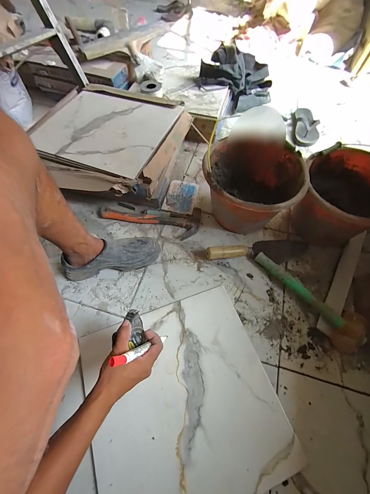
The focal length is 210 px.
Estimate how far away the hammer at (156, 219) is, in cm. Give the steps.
Edge pixels: (100, 216), (201, 216)
Physical size across the view ≈ 33.7 cm
Apparent size = 201 - 100 = 101 px
Distance = focal length * physical size / apparent size = 210 * 33.7 / 101 = 70.1 cm
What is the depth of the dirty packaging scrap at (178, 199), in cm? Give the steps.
Edge pixels: (184, 181), (176, 213)
Physical size across the view ≈ 11.7 cm
Apparent size = sqrt((184 - 176)^2 + (213 - 181)^2) = 33 px
Distance = focal length * physical size / apparent size = 210 * 11.7 / 33 = 74.5 cm
